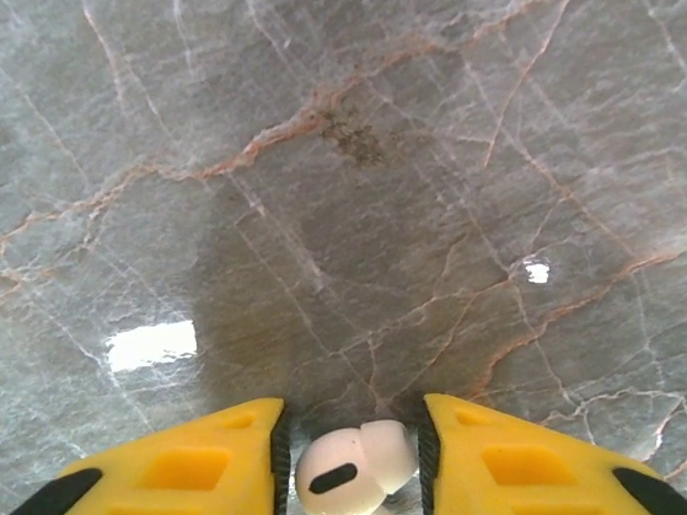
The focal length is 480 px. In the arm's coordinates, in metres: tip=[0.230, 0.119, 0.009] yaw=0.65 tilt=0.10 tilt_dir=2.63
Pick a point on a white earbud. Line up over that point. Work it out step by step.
White earbud: pixel (350, 468)
Spot straight below the gripper: (355, 415)
Offset right in the picture ≈ 0.000 m
Offset up in the picture ≈ -0.002 m
Picture right, in the arm's axes = (cos(yaw), sin(yaw)) = (cos(0.65), sin(0.65)) = (0.796, 0.605)
Picture up, in the arm's axes = (-sin(yaw), cos(yaw)) = (-0.605, 0.796)
Move = offset right × picture right + offset up × picture up = 0.000 × (0.796, 0.605) + (-0.002) × (-0.605, 0.796) = (0.001, -0.002) m
New position = tip + move = (0.230, 0.119) + (0.001, -0.002) = (0.231, 0.117) m
Distance to move = √(0.001² + (-0.002)²) = 0.002 m
Lined up before moving (within 0.02 m)? 0.002 < 0.02, so yes
